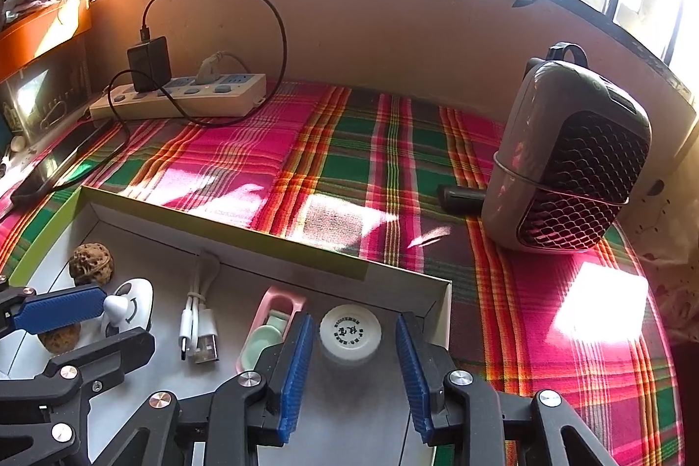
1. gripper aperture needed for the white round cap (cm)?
2.6 cm.
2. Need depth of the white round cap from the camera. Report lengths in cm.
12.5 cm.
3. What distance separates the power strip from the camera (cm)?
26.5 cm.
